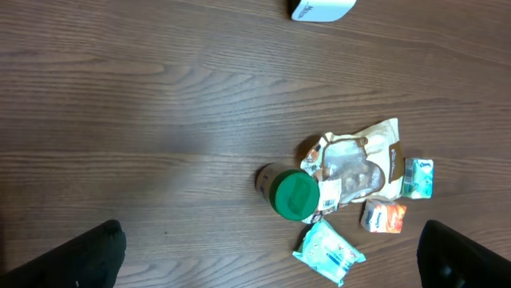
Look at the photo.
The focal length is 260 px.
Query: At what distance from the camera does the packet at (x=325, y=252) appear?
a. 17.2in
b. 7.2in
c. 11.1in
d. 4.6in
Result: a. 17.2in
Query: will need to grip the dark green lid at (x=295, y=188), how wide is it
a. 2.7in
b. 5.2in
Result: a. 2.7in
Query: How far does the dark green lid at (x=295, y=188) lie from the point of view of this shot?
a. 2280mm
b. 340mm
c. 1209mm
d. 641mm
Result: b. 340mm
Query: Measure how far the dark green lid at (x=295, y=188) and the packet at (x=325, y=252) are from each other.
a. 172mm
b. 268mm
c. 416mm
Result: a. 172mm
